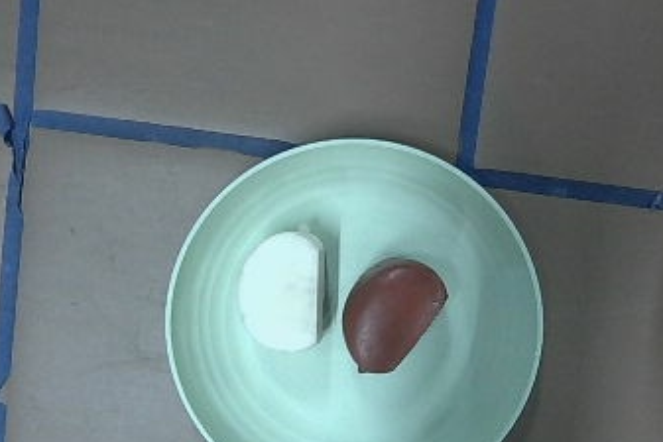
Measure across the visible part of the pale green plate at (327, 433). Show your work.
True size ≈ 20.0 cm
Opposite edges: (166, 324), (542, 324)
Apparent size = 542 − 166 = 376 px
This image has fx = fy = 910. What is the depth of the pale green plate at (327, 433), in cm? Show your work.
Depth = focal length × true size ÷ apparent size = 910 × 20.0 ÷ 376 = 48.4 cm
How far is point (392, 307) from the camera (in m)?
0.467
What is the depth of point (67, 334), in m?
0.510
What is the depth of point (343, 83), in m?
0.494
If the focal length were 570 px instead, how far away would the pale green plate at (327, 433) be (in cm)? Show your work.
Depth = focal length × true size ÷ apparent size = 570 × 20.0 ÷ 376 = 30.3 cm
